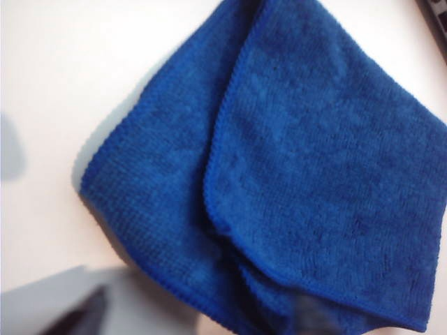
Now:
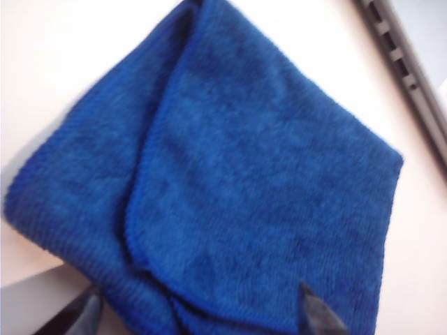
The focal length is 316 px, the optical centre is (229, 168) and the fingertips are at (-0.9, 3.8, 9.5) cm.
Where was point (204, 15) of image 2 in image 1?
out of view
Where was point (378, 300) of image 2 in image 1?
[434, 279]
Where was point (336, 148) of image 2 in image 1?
[395, 128]
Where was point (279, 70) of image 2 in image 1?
[341, 47]
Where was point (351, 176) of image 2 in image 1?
[410, 156]
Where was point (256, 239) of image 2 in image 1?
[317, 215]
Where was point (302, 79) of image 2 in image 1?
[363, 57]
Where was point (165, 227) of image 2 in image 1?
[235, 199]
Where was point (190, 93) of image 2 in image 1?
[257, 69]
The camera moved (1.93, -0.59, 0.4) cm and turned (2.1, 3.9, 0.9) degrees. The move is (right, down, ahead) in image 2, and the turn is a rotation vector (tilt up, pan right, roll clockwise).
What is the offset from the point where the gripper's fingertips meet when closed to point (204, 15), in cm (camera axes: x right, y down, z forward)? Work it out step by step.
Match in image 1: out of view, so can't triangulate
Depth by eye: about 13.9 cm
Right of the camera = (x - centre x) * depth / focal length = (204 - 229) * 13.9 / 316 = -1.1 cm
Down from the camera = (y - centre y) * depth / focal length = (15 - 168) * 13.9 / 316 = -6.7 cm
From the fingertips = (right, down, depth) - fingertips = (-1.1, -6.7, 13.9) - (-0.9, 3.8, 9.5) = (-0.2, -10.5, 4.4) cm
If I closed now, would that point be between the fingertips? no
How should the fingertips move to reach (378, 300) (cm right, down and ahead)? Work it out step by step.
Match in image 1: (434, 279)
Lens distortion: small
With the camera's turn undone = (434, 279) rotated by (-2.1, -3.9, -0.9) degrees = (409, 284)
Disparity in x = 409 - 378 = 31 px
Pixels from centre = 409 - 229 = 180 px
Depth = (focal length * move right - pixels from centre * move ahead) / disparity = (316 * 1.93 - 180 * 0.4) / 31 = (609.88 - 72) / 31 = 537.88 / 31 = 17.4 cm
Right of the camera = (x - centre x) * depth / focal length = (378 - 229) * 17.4 / 316 = 8.2 cm
Down from the camera = (y - centre y) * depth / focal length = (300 - 168) * 17.4 / 316 = 7.3 cm
From the fingertips = (right, down, depth) - fingertips = (8.2, 7.3, 17.4) - (-0.9, 3.8, 9.5) = (9.1, 3.5, 7.9) cm
If I closed now, would that point be between the fingertips? no
